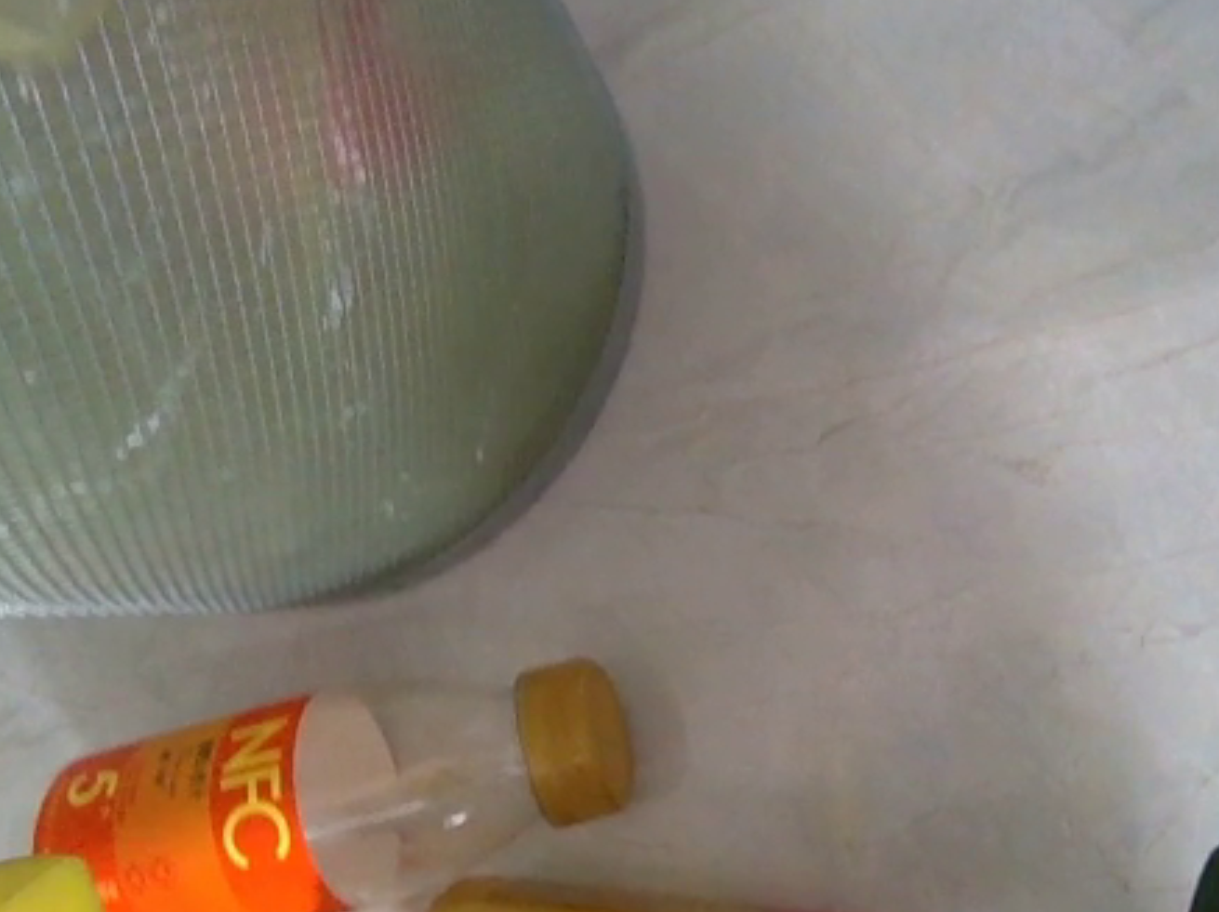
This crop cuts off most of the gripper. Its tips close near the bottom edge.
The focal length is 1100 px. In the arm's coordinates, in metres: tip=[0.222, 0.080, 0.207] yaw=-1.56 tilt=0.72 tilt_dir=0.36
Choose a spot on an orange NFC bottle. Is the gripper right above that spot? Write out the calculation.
Orange NFC bottle: at (302, 810)
Spot straight below the gripper: (870, 788)
Offset right in the image ≈ -0.129 m
Offset up in the image ≈ -0.004 m
Image right, in the arm's axes = (cos(yaw), sin(yaw)) = (cos(-1.56), sin(-1.56)) = (0.011, -1.000)
Image up, in the arm's axes = (-sin(yaw), cos(yaw)) = (1.000, 0.011)
Move = offset right × image right + offset up × image up = -0.129 × (0.011, -1.000) + (-0.004) × (1.000, 0.011) = (-0.005, 0.129) m
New position = tip + move = (0.222, 0.080) + (-0.005, 0.129) = (0.217, 0.209) m
Length of the move = √((-0.005)² + 0.129²) = 0.129 m
Lined up (within 0.02 m)? 0.129 ≥ 0.02, so no
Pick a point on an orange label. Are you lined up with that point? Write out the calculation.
Orange label: at (179, 818)
Spot straight below the gripper: (870, 788)
Offset right in the image ≈ -0.162 m
Offset up in the image ≈ -0.006 m
Image right, in the arm's axes = (cos(yaw), sin(yaw)) = (cos(-1.56), sin(-1.56)) = (0.011, -1.000)
Image up, in the arm's axes = (-sin(yaw), cos(yaw)) = (1.000, 0.011)
Move = offset right × image right + offset up × image up = -0.162 × (0.011, -1.000) + (-0.006) × (1.000, 0.011) = (-0.008, 0.162) m
New position = tip + move = (0.222, 0.080) + (-0.008, 0.162) = (0.214, 0.242) m
Length of the move = √((-0.008)² + 0.162²) = 0.162 m
Lined up (within 0.02 m)? 0.162 ≥ 0.02, so no
